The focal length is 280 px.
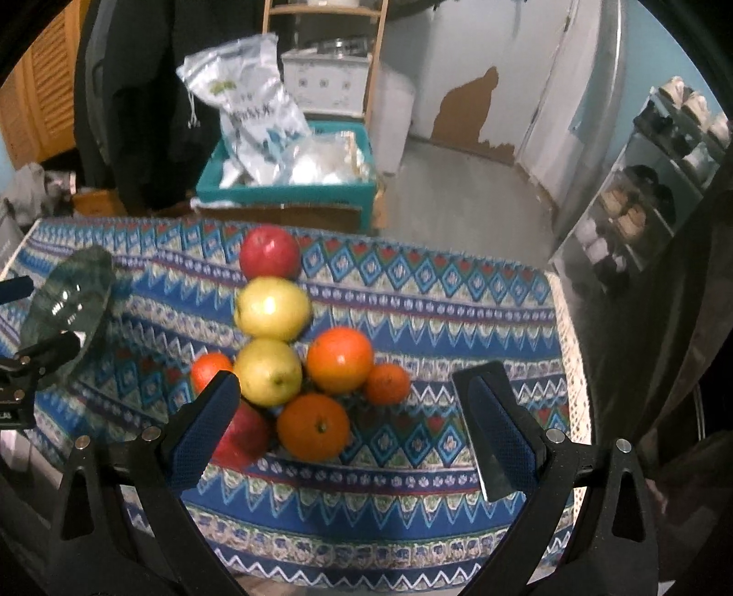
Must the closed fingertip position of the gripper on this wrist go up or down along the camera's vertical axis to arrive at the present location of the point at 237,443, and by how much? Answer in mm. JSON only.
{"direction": "down", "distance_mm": 78}

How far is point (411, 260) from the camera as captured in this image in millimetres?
361

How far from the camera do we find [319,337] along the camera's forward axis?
265mm

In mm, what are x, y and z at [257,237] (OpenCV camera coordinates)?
(-107, -65, 295)

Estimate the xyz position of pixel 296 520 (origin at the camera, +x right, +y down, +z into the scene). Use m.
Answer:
(-0.051, 0.199, 0.189)

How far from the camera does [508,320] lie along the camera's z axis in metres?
0.342

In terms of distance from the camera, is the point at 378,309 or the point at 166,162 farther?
the point at 166,162

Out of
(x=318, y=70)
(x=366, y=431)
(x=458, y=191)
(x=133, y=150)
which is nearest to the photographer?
(x=366, y=431)

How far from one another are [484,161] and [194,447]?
1.800 meters

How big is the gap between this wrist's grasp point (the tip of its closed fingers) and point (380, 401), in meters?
0.144

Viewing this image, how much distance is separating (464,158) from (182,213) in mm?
1432

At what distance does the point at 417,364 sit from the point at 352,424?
0.325 feet

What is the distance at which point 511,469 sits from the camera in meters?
0.066

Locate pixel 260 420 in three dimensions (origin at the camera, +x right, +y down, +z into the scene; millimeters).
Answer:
(-77, 101, 207)

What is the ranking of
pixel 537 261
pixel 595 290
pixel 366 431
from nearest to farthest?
pixel 366 431
pixel 595 290
pixel 537 261

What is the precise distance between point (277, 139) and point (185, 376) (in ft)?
1.578

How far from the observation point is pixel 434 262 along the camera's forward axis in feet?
1.186

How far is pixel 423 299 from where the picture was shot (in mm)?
348

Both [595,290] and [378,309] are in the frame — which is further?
[595,290]

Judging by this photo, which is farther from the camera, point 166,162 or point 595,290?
point 595,290

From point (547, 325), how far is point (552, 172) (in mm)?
1424

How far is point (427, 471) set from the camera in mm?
238

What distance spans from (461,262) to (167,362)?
0.388m

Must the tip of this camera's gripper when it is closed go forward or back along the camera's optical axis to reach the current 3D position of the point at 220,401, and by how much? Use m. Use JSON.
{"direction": "back", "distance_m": 0.039}

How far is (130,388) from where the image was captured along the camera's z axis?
0.733 ft

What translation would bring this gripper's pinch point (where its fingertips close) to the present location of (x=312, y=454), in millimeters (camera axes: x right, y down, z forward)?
(-36, 94, 78)

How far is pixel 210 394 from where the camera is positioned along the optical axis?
8.6 cm
